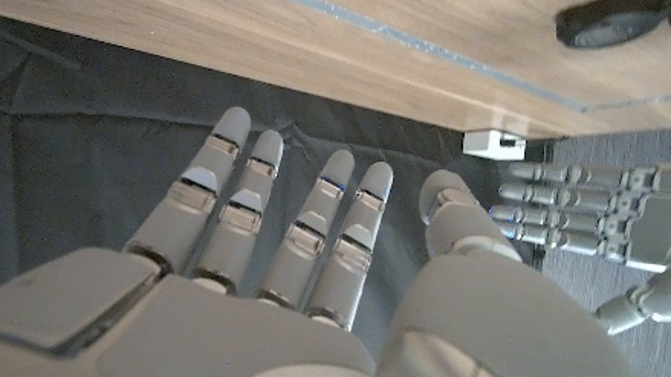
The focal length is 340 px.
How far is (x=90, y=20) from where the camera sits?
1.226 feet

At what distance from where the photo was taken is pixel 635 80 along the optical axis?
0.442 metres

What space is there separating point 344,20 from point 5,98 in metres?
0.436

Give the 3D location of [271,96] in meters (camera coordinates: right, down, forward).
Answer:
(-0.114, -0.145, 0.595)

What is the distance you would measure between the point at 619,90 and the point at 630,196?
0.216m

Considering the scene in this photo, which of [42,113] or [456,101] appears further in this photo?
[456,101]

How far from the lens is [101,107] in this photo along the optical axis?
464 millimetres

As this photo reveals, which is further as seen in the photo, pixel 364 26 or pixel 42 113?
pixel 42 113

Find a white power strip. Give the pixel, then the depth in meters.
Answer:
[497,142], 0.776 meters

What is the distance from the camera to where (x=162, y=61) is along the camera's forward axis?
50.1 centimetres

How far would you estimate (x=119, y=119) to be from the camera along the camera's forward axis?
1.563 feet

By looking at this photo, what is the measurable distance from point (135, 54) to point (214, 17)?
0.211 metres

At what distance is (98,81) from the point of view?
46.1cm

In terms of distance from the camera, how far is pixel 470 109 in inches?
24.29

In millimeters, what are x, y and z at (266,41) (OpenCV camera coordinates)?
(-82, -156, 402)

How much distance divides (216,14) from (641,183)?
422mm

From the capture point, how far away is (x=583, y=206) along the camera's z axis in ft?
1.166

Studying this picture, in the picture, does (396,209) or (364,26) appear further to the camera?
(396,209)
